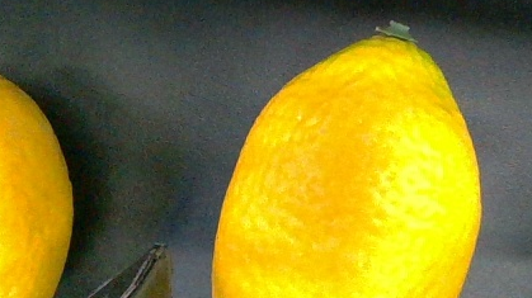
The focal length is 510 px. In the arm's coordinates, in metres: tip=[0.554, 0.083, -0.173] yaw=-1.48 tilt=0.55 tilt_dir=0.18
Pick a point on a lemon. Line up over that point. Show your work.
Lemon: at (347, 223)
Where the gripper would land: (371, 264)
Error right in the picture: about -0.005 m
Error up in the picture: about 0.009 m
Picture right, in the arm's axes = (cos(yaw), sin(yaw)) = (cos(-1.48), sin(-1.48)) = (0.091, -0.996)
Picture up, in the arm's axes = (-sin(yaw), cos(yaw)) = (0.996, 0.091)
Move = error right * picture right + error up * picture up = -0.005 * (0.091, -0.996) + 0.009 * (0.996, 0.091) = (0.009, 0.006) m
Target = tip + move = (0.554, 0.083) + (0.009, 0.006) = (0.563, 0.089) m
Length of the move = sqrt(0.009^2 + 0.006^2) = 0.011 m
Lined up already (within 0.02 m)? 0.011 < 0.02, so yes
